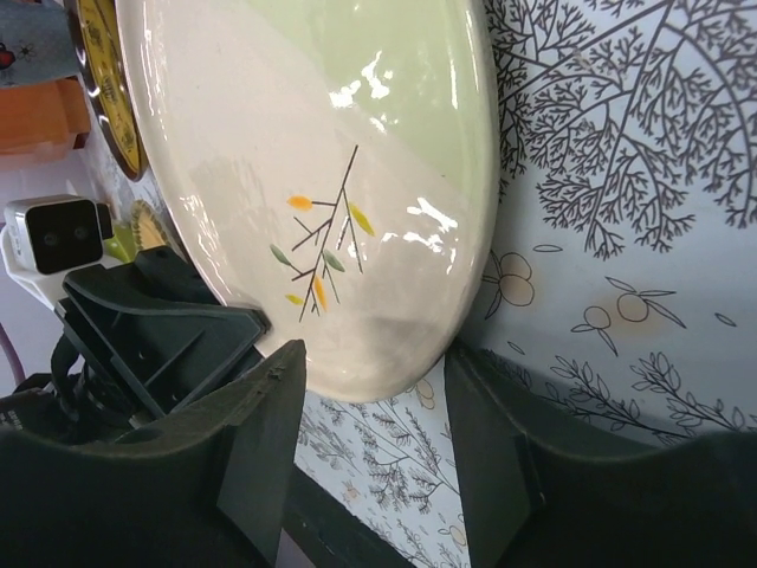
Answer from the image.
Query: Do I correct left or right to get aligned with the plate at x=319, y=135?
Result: left
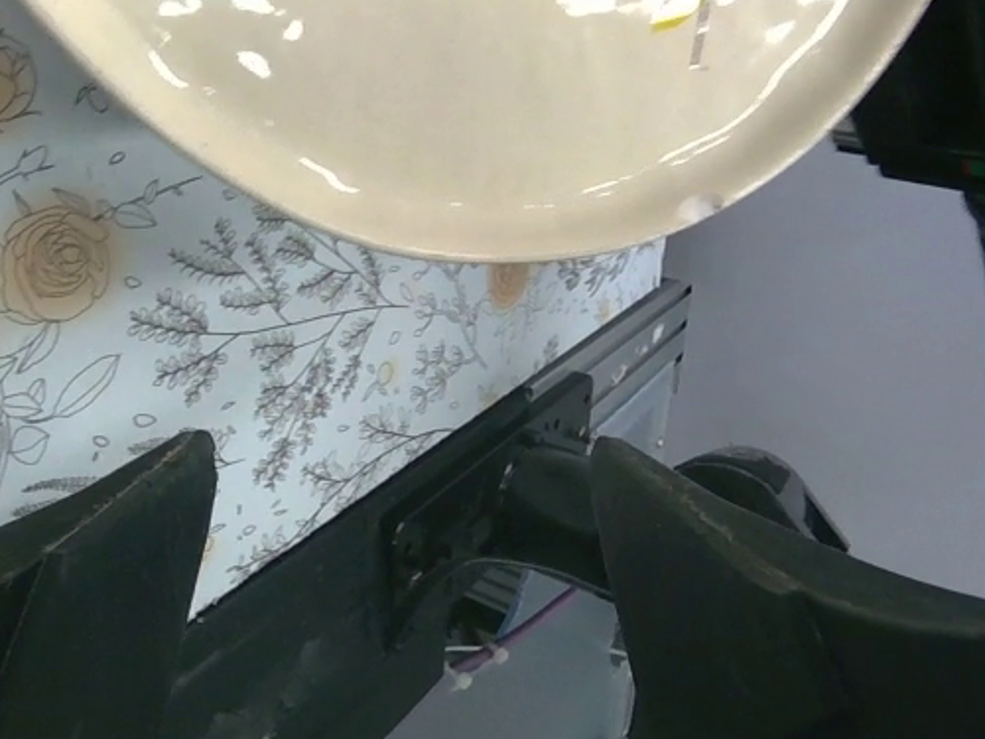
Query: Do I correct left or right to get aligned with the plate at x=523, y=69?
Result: right
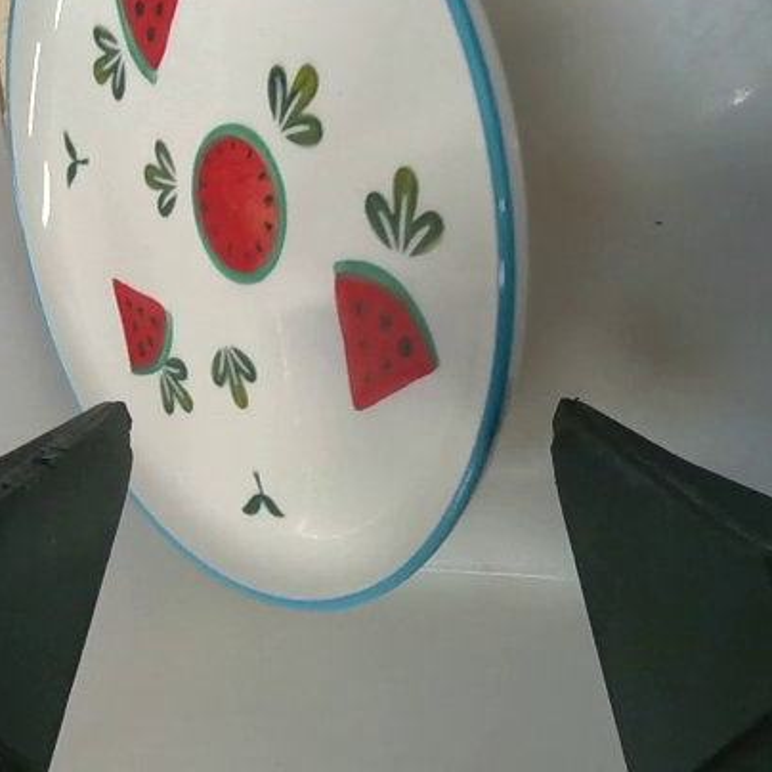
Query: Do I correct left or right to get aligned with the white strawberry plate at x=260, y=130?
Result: left
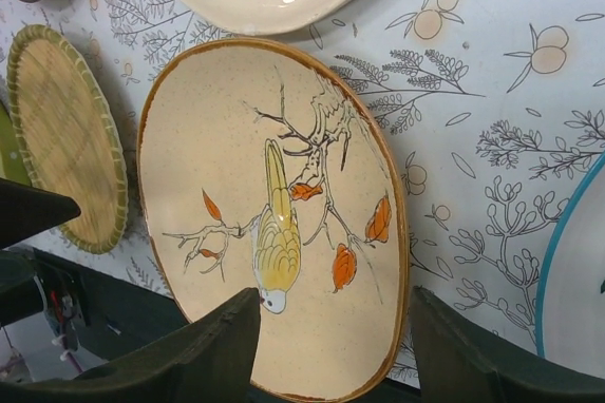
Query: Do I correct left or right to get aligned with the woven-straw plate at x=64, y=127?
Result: left
